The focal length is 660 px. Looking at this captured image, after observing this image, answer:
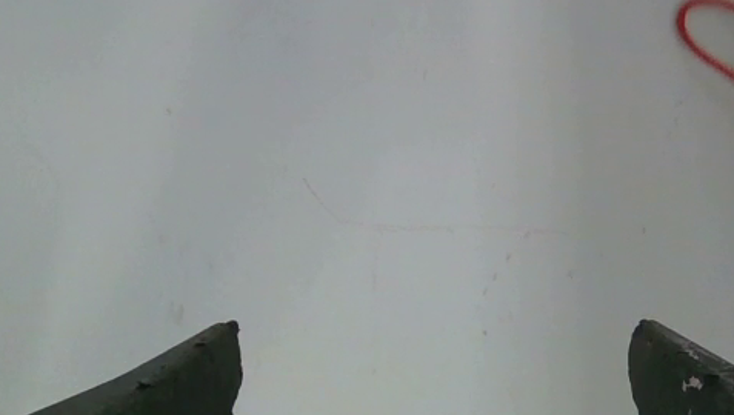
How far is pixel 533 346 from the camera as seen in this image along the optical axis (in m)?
0.370

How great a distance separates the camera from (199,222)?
0.393m

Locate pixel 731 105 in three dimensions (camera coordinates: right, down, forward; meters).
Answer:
(0.256, -0.072, 0.442)

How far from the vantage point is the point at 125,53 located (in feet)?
1.428

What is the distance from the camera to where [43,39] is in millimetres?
436

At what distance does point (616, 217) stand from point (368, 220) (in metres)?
0.156

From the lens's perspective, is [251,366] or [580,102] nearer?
[251,366]

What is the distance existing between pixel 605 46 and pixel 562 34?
32mm

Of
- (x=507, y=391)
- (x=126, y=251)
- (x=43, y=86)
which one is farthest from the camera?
(x=43, y=86)

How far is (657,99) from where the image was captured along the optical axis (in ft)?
1.449

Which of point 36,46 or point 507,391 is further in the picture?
point 36,46

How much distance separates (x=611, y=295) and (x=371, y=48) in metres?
0.221

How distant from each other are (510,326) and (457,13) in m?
0.221

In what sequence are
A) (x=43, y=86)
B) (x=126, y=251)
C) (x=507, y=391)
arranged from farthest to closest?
(x=43, y=86) > (x=126, y=251) > (x=507, y=391)

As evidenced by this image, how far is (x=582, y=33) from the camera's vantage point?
0.460 m

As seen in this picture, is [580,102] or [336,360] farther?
[580,102]

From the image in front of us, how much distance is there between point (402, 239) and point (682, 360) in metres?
0.284

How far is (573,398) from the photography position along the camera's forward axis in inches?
14.13

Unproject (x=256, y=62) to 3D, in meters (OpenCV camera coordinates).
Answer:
(-0.068, -0.091, 0.437)

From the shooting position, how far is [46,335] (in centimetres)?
36.4

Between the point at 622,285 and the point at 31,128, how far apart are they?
0.362 metres

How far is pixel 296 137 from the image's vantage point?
41.6cm

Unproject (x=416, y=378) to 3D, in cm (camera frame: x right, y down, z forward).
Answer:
(2.8, 9.5, 36.0)
